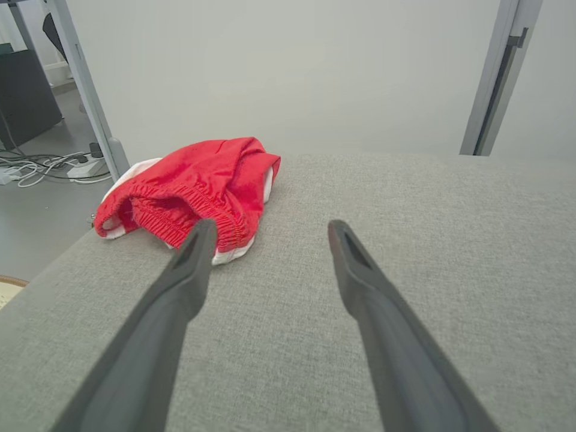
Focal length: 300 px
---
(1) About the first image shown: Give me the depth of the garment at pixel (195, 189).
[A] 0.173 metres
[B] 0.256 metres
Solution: B
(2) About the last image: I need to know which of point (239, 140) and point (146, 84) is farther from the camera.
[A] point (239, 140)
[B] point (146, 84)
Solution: B
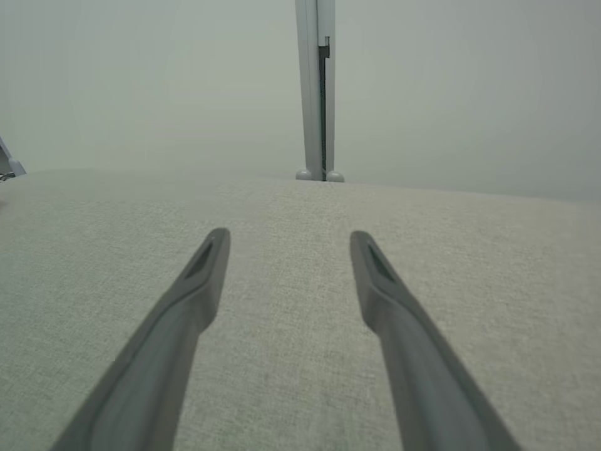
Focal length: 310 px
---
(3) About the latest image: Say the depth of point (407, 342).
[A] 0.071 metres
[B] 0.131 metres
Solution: A
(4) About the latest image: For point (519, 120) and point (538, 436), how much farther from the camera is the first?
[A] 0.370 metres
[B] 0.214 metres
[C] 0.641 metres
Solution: A
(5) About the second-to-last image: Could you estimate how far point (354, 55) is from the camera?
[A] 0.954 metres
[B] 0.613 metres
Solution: B
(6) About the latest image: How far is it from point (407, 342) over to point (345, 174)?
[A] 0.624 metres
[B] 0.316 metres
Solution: A
